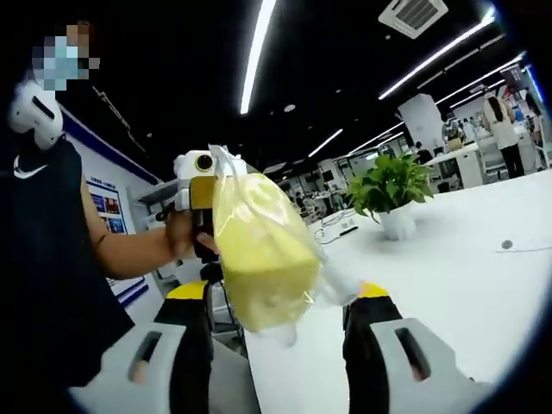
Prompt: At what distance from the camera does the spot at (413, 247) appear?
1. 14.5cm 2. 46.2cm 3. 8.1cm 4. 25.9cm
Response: 2. 46.2cm

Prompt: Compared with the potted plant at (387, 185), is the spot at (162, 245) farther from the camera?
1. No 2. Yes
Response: 1. No

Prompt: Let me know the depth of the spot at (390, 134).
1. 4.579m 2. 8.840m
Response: 1. 4.579m

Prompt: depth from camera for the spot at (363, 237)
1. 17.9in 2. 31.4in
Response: 2. 31.4in

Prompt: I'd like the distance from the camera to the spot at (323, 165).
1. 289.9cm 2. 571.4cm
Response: 2. 571.4cm

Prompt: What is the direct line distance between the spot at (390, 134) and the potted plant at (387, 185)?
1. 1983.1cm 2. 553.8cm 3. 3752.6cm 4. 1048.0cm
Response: 2. 553.8cm

